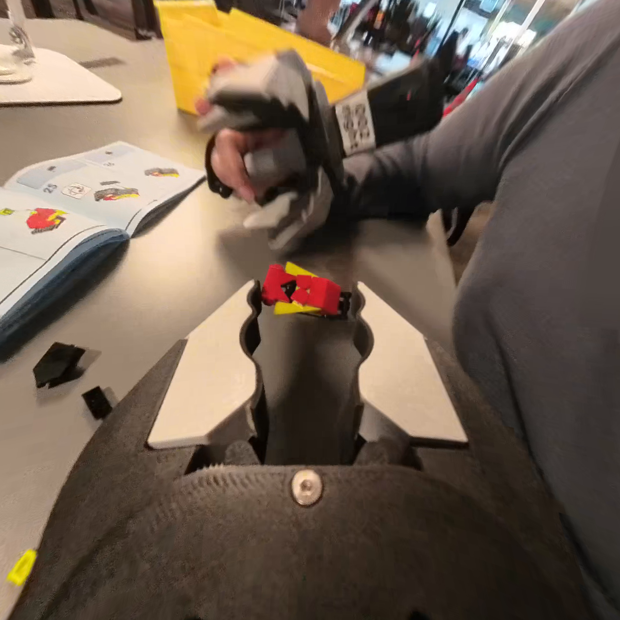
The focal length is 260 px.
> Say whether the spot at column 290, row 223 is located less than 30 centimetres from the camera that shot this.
yep
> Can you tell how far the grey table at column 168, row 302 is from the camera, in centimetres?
around 18.8 centimetres
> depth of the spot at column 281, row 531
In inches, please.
around 1.8 inches
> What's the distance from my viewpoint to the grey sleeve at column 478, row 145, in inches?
around 10.5 inches
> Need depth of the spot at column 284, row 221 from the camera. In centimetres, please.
around 15.4 centimetres
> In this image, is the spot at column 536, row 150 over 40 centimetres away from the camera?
nope
